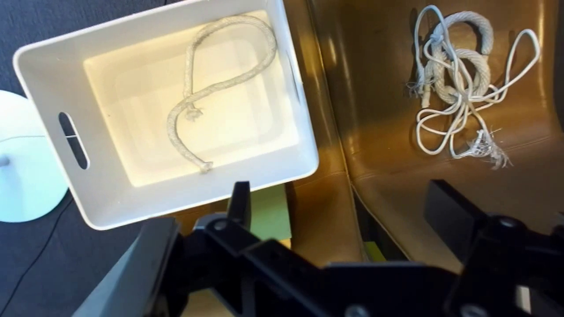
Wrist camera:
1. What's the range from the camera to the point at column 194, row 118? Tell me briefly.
Roughly 24.6 inches.
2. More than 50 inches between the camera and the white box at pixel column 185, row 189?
no
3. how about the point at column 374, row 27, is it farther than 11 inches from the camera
yes
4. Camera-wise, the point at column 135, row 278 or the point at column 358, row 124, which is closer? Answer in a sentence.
The point at column 135, row 278 is the nearer one.
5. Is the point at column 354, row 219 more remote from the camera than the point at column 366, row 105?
no
